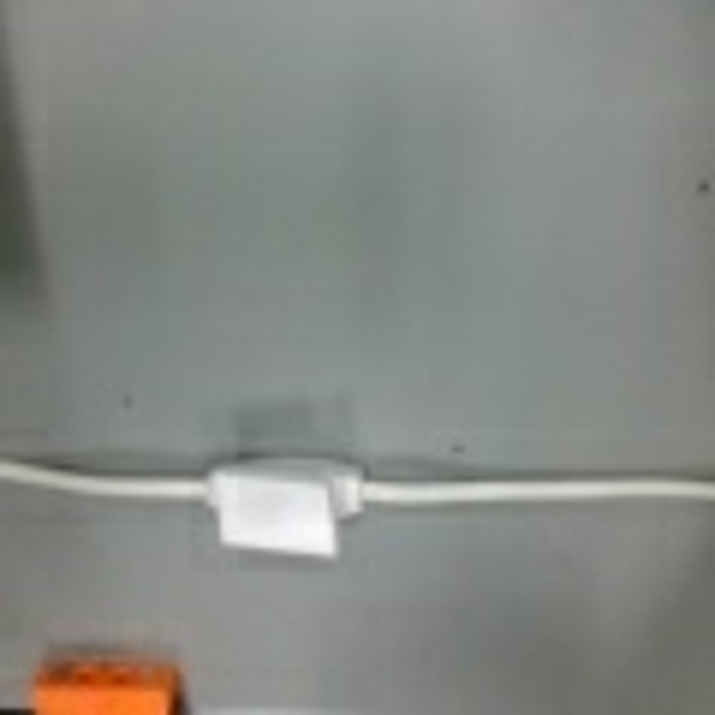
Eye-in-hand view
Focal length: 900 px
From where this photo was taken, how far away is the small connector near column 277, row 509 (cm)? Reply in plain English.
The small connector near column 277, row 509 has a depth from the camera of 31.9 cm.
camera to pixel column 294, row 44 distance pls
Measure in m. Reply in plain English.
Relative to the camera, pixel column 294, row 44 sits at a depth of 0.280 m.
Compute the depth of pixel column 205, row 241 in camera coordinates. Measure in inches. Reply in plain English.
The range from the camera to pixel column 205, row 241 is 12.0 in.
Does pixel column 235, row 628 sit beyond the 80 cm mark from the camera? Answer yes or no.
No
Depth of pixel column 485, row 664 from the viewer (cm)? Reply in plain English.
From the viewpoint of this photo, pixel column 485, row 664 is 36.9 cm away.
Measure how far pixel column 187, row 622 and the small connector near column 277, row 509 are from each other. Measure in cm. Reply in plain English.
The direct distance between pixel column 187, row 622 and the small connector near column 277, row 509 works out to 8.4 cm.
